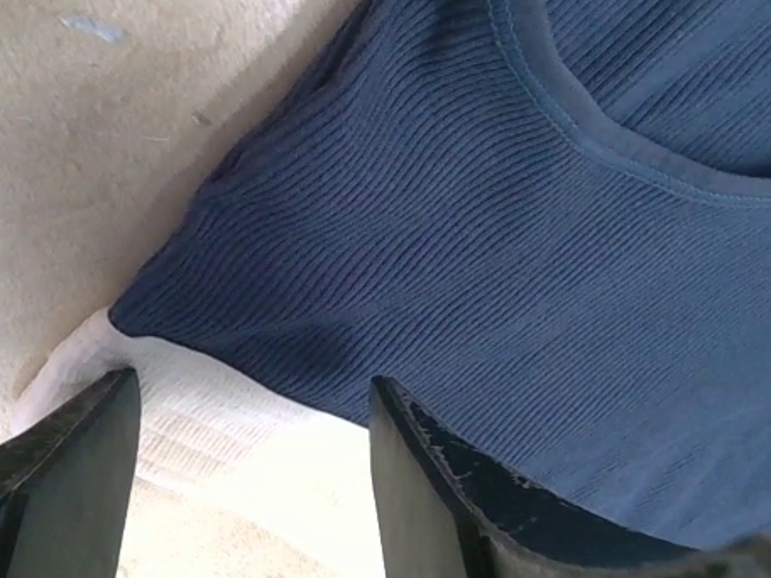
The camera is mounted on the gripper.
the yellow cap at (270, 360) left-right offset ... No yellow cap in this image
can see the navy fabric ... 1
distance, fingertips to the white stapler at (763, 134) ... Can't see any white stapler
